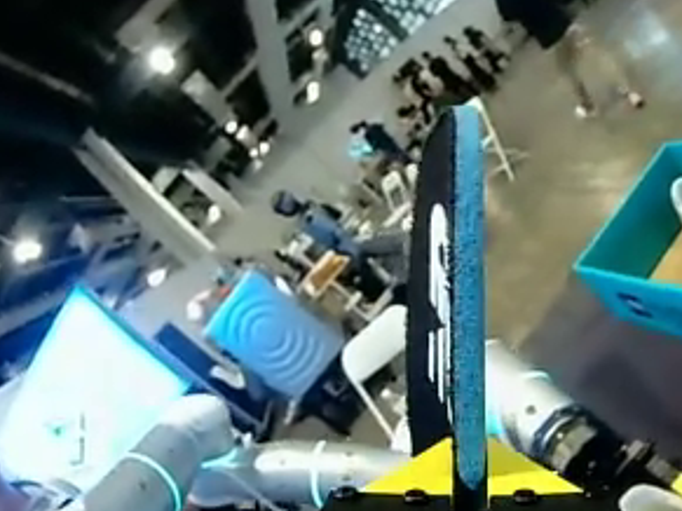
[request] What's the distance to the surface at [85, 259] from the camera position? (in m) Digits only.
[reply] 6.8
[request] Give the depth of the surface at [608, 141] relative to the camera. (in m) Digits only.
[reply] 3.1
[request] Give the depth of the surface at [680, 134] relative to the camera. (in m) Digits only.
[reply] 2.3
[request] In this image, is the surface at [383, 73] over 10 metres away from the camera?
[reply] No.
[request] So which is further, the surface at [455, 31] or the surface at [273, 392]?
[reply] surface at [455, 31]
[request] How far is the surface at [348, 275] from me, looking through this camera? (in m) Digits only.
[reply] 4.4
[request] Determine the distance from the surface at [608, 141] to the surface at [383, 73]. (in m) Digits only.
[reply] 4.5
